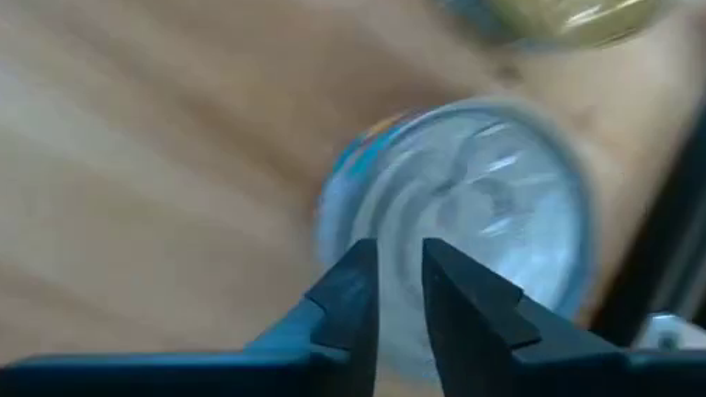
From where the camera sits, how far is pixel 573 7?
0.134 metres

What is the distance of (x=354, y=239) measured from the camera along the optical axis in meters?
0.134

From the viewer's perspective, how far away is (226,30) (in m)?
0.140

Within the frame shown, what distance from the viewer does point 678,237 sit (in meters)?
0.184

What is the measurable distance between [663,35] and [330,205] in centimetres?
15.8

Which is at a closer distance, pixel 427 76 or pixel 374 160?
pixel 374 160

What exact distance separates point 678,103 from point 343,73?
15.0cm

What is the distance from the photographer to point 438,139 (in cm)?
13.3

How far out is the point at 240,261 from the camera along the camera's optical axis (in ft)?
0.504

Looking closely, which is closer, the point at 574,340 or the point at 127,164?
the point at 574,340

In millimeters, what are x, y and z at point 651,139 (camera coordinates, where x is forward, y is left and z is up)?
(191, -128, 25)

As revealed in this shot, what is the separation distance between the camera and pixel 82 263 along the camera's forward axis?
141 mm

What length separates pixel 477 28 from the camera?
154 mm

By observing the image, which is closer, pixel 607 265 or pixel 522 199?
pixel 522 199

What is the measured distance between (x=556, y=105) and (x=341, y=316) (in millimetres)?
145

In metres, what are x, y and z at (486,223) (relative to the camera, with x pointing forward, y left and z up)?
(0.141, -0.041, -0.008)

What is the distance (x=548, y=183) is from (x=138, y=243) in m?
0.130
